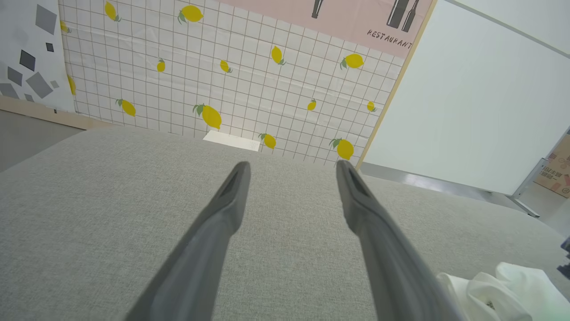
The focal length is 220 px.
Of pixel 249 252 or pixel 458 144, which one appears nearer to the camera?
pixel 249 252

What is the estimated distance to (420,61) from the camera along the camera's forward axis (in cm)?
92.5

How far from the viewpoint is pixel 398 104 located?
3.315 feet

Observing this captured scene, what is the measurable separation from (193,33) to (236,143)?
405 mm

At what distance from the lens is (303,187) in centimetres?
34.8

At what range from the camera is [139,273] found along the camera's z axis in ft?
0.597

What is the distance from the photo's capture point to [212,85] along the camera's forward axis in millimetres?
813

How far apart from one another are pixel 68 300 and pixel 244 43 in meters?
0.765

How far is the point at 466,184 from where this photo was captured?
122.0 cm

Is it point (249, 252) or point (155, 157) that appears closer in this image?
point (249, 252)

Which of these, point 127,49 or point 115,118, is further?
point 115,118

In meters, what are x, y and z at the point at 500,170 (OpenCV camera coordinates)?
(1.226, 0.106, 1.179)

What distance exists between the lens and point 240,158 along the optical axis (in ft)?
1.262

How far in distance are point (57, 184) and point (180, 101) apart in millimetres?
660

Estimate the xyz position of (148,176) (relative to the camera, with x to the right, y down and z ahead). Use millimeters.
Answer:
(-175, 31, 285)

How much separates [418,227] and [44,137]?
1.231 metres

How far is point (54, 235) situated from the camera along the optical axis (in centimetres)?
19.0

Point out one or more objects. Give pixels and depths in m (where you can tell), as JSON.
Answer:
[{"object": "lemon-patterned gridded wall", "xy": [231, 71], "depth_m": 0.790}, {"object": "white panel", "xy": [481, 98], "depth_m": 0.994}, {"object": "garment", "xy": [498, 290]}]
